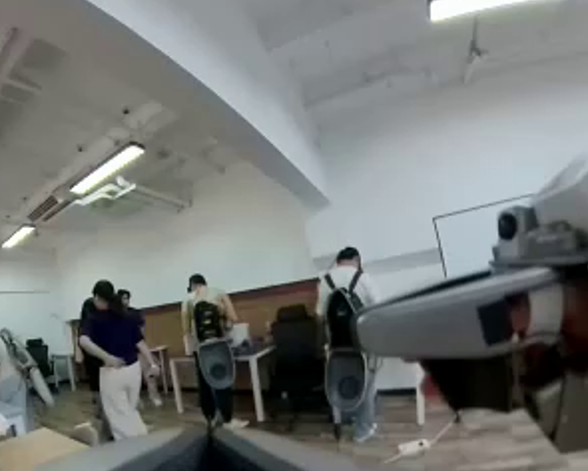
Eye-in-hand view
Give an estimate of the distance between the surface at 457,126 and the surface at 204,82. In meters, please. Answer in JSON.
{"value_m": 3.01}
Camera distance of the surface at 439,312 (meters)? Answer in JSON.
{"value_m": 0.15}
Straight-line distance, the surface at 64,240 to the surface at 274,368 (meters)? Answer in JSON.
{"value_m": 5.19}
How far off is the surface at 64,240 from whoever took this picture (meters)? Answer in JSON.
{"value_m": 5.15}
